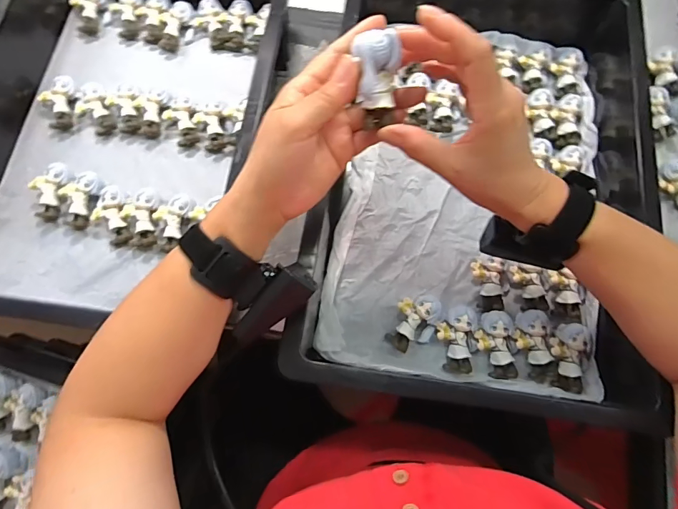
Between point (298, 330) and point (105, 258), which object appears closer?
point (298, 330)

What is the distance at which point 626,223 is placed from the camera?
0.278m

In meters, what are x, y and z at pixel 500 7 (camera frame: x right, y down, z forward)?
(0.190, -0.289, 0.478)

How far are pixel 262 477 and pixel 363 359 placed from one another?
0.231 metres

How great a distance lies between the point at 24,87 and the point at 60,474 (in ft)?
1.417

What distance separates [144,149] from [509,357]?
0.438 m

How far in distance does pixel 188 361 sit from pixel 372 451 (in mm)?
241

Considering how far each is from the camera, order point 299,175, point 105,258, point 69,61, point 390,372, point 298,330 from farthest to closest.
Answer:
point 69,61, point 105,258, point 390,372, point 298,330, point 299,175

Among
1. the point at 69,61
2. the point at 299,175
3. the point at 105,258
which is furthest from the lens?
the point at 69,61

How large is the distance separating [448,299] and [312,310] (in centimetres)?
13.8

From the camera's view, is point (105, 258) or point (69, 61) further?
point (69, 61)

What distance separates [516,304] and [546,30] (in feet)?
1.086

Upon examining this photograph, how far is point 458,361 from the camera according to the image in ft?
1.267

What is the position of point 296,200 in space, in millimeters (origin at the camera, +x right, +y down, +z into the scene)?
(-30, -37, 283)

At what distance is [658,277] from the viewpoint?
0.270 m

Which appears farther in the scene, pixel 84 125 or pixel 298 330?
pixel 84 125

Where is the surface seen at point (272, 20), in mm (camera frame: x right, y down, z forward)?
(-66, -232, 404)

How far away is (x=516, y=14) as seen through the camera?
48.0 cm

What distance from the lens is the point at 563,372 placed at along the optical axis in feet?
1.222

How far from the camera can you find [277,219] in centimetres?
28.3

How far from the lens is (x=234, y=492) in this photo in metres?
0.492

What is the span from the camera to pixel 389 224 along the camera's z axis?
0.430m

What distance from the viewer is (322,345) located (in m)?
0.381
